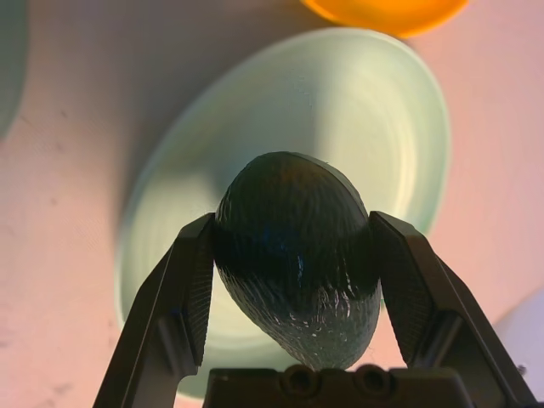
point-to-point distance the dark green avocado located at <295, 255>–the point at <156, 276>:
0.039 m.
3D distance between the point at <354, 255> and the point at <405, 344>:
0.028 m.
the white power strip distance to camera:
Not visible.
